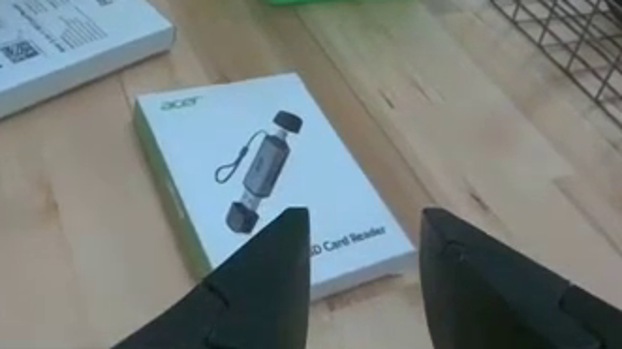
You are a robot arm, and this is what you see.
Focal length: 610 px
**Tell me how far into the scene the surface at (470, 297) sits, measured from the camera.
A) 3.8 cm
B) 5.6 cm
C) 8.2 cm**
C) 8.2 cm

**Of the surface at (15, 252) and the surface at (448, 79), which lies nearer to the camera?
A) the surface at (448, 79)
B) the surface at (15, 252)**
B) the surface at (15, 252)

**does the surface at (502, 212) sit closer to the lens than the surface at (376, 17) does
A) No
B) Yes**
B) Yes

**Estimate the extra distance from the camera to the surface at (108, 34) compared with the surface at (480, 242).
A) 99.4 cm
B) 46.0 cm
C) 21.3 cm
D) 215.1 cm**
C) 21.3 cm

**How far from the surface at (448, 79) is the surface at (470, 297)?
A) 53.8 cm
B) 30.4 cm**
B) 30.4 cm

